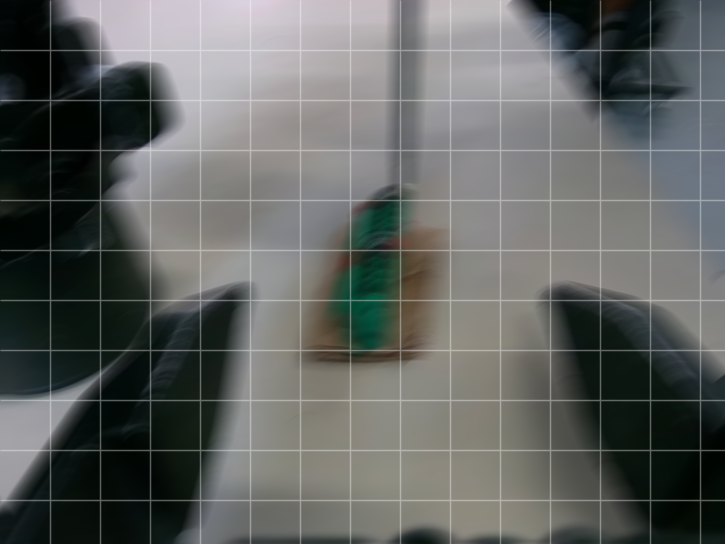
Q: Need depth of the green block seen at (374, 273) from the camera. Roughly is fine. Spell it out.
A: One hundred nine millimetres.
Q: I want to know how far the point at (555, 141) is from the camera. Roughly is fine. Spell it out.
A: One hundred eighty-one millimetres.
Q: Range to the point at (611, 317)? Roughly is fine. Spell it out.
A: Seventy-six millimetres.
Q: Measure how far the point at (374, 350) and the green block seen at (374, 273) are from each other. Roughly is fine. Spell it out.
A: Eighteen millimetres.
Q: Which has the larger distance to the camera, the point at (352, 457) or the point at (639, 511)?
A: The point at (352, 457).
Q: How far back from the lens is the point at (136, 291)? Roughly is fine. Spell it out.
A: One hundred twelve millimetres.
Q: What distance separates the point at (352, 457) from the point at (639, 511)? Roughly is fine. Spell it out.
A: Fifty millimetres.
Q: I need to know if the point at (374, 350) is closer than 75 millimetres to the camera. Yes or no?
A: No.
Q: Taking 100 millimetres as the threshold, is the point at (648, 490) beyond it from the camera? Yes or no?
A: No.
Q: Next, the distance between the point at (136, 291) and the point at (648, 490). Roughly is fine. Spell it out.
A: One hundred thirteen millimetres.
